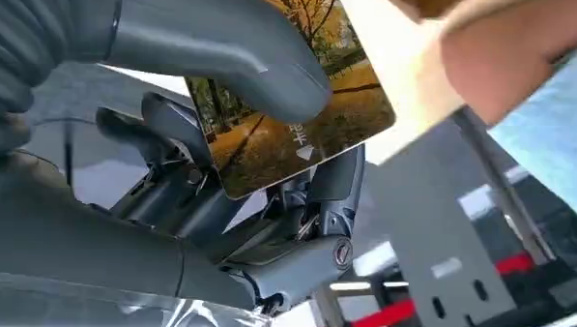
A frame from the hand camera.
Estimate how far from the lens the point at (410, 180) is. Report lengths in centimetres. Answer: 108.7 cm
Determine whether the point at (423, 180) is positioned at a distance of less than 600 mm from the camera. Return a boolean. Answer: false
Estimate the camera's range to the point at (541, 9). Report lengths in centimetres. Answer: 38.8 cm
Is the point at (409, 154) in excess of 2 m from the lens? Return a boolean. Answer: false
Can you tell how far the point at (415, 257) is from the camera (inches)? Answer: 38.9 in
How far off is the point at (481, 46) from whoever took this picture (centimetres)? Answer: 39.9 cm
